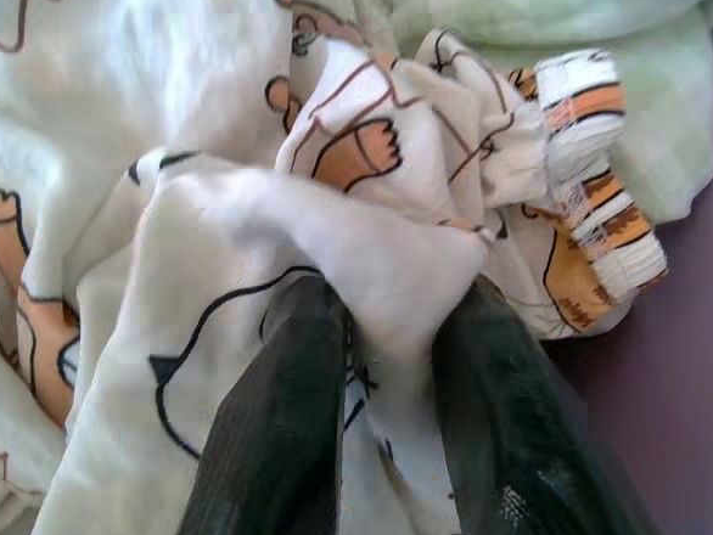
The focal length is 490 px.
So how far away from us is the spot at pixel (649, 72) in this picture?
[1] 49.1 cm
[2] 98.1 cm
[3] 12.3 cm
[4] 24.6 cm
3

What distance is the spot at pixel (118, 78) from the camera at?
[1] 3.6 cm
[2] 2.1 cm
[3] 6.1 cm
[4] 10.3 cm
4

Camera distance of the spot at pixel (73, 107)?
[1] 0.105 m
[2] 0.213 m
1

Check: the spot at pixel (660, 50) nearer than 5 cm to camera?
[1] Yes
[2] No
2

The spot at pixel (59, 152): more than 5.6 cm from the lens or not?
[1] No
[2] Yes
2

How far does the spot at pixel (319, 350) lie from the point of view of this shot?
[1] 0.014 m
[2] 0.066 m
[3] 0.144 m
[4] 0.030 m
2

